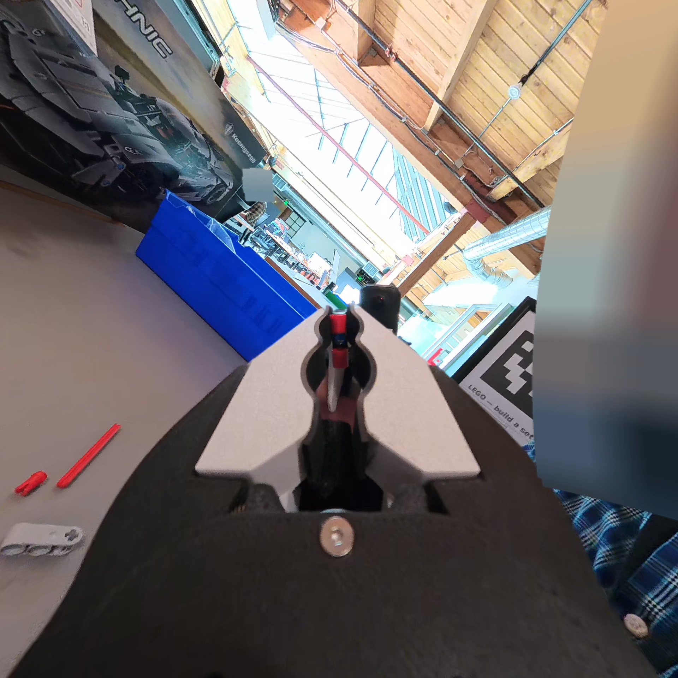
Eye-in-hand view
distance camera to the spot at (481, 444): 0.07 meters.
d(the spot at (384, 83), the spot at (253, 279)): 4.78 meters.
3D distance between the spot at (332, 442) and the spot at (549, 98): 3.86 meters.
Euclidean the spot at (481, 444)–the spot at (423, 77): 4.77 meters.
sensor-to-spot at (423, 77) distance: 3.45 meters.
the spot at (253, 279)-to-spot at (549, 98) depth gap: 2.22 meters.
